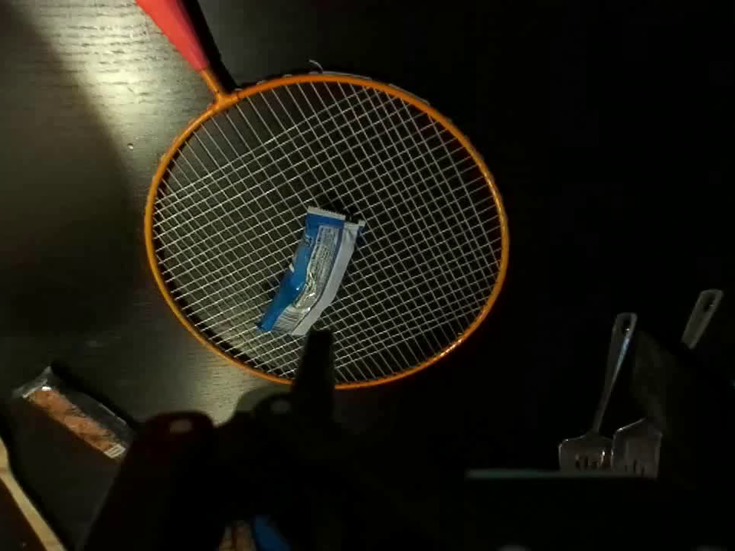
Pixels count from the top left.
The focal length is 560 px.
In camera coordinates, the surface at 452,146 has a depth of 43.2 cm.
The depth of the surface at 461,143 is 43.0 cm.
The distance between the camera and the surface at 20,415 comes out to 58.1 cm.
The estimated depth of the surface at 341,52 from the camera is 40.1 cm.
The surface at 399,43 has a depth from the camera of 39.7 cm.
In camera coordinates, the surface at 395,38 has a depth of 39.5 cm.
